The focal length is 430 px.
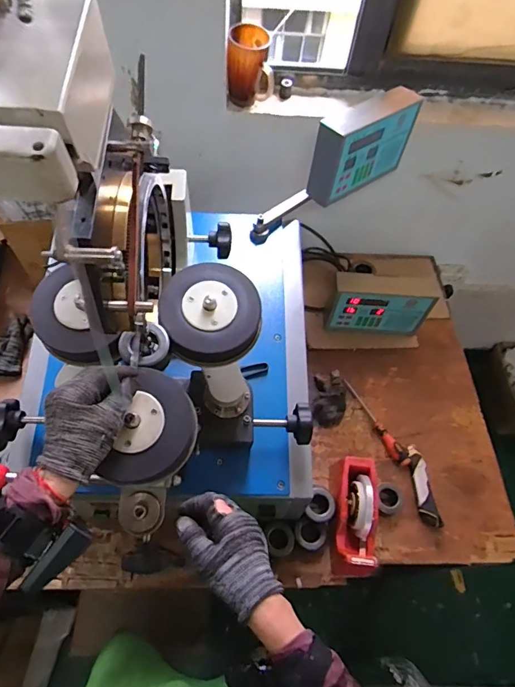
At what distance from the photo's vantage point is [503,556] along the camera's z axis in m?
0.84

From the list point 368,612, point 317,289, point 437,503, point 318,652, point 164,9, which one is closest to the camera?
point 318,652

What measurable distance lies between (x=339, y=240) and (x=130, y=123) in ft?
2.44

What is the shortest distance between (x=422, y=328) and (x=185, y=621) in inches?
43.50

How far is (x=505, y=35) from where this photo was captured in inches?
33.56

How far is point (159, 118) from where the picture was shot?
878 mm

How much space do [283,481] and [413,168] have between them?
743 mm

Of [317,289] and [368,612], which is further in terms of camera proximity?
[368,612]

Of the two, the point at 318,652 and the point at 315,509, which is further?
the point at 315,509

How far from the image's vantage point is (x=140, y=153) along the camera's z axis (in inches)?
17.99

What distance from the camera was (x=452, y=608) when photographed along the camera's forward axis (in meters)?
1.34

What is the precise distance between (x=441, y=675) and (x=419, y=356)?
1.03m

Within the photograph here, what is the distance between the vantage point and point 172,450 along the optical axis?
482mm

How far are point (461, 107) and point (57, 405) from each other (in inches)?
38.63

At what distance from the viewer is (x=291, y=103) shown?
899 millimetres

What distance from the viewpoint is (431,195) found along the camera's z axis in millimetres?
1054

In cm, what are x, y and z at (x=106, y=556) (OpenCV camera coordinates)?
(-27.8, 39.2, 77.1)

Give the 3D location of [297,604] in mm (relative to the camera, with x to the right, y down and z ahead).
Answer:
(111, 723, 1176)

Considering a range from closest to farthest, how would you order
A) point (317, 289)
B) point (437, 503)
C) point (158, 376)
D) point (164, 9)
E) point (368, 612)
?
point (158, 376)
point (164, 9)
point (437, 503)
point (317, 289)
point (368, 612)

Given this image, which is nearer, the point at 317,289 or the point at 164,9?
the point at 164,9

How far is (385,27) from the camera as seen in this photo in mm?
838

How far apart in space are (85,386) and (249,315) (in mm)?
226

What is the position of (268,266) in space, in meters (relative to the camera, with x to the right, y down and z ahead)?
(0.022, -0.154, 0.861)
